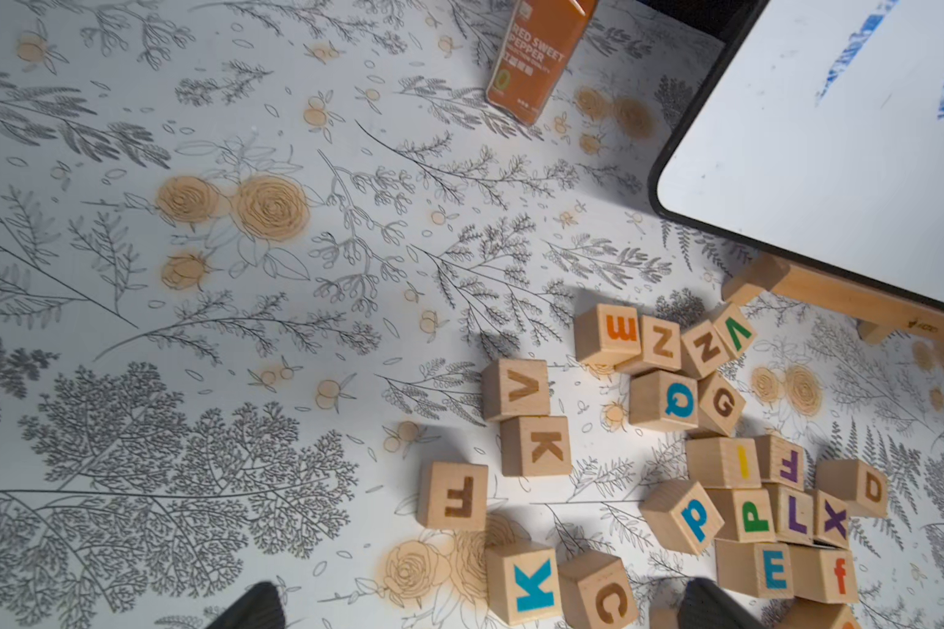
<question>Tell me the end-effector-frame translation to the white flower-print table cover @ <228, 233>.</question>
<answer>left 0.136 m, up 0.046 m, forward 0.169 m</answer>
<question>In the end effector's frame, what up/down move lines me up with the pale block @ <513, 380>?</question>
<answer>down 0.021 m</answer>
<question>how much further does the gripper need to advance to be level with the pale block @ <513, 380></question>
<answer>0.135 m</answer>
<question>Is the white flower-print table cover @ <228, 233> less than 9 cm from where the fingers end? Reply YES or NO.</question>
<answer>NO</answer>
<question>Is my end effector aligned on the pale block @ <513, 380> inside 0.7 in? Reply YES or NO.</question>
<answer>NO</answer>
